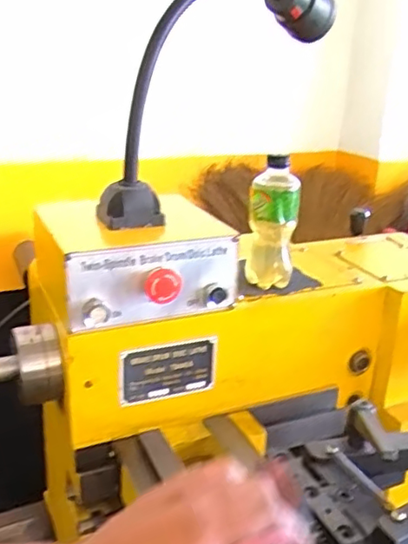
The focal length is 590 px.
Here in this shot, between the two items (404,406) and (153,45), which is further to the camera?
(404,406)

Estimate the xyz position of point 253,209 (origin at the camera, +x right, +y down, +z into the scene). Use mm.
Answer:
(59, -75, 706)

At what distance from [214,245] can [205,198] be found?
584 millimetres

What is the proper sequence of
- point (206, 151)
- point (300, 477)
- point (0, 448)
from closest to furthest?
point (300, 477), point (206, 151), point (0, 448)

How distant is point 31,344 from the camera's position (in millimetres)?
660

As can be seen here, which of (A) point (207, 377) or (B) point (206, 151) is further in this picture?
(B) point (206, 151)

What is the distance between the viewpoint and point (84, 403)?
2.106 ft

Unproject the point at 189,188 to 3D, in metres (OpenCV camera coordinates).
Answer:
(-0.029, -0.168, 1.184)

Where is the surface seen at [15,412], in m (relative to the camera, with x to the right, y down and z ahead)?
(-0.408, 0.304, 1.272)

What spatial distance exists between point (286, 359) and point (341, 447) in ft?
0.629

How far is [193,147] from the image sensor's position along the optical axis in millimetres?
1164

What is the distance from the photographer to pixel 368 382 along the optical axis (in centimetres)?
80.8

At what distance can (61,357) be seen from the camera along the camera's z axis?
2.104 feet

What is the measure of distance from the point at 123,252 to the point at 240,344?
0.631 ft

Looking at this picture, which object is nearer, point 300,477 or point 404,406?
point 300,477

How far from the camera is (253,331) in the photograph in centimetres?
70.6

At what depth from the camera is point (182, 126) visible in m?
1.096

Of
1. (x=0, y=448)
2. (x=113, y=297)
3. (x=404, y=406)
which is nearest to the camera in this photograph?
(x=113, y=297)

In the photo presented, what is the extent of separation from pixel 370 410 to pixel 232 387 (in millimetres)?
209

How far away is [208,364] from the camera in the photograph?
0.691 meters

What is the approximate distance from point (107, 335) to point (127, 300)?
0.043 meters

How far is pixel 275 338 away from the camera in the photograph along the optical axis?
72.0cm

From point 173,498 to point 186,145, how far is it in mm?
875
